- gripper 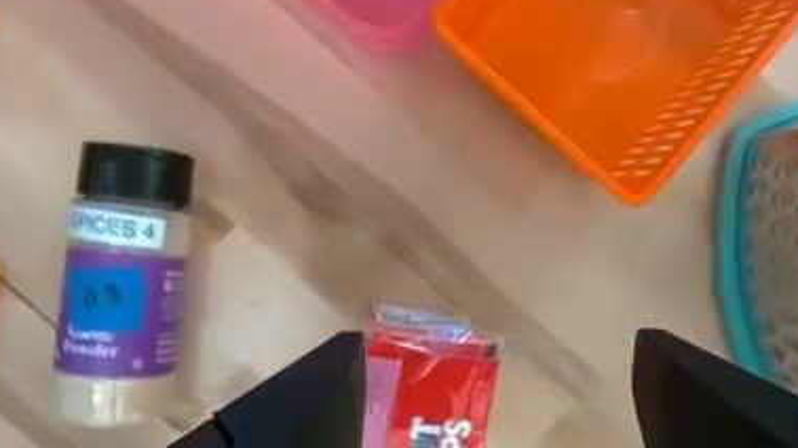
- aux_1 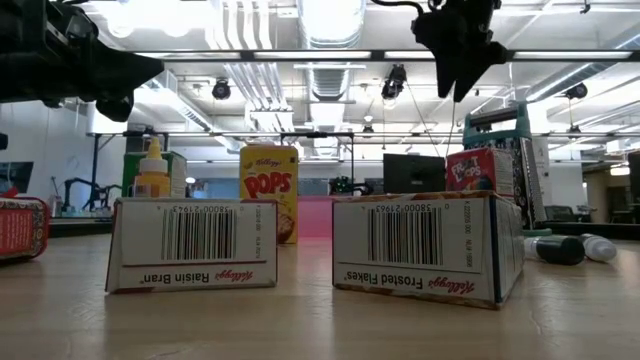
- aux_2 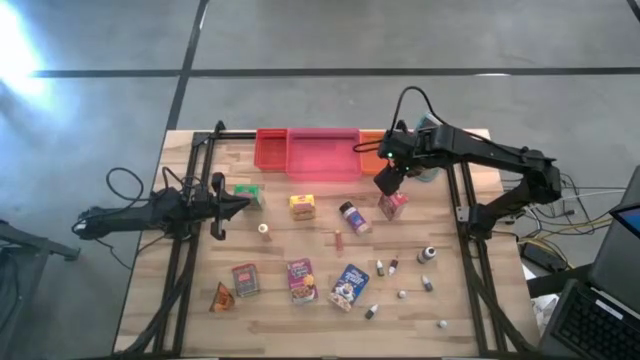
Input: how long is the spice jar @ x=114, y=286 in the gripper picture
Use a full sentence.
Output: The estimate for the length of the spice jar @ x=114, y=286 in the gripper picture is 10.9 centimeters.
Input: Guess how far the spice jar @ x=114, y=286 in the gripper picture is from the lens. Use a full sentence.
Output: By my estimate, the spice jar @ x=114, y=286 in the gripper picture is 26.3 centimeters from the camera.
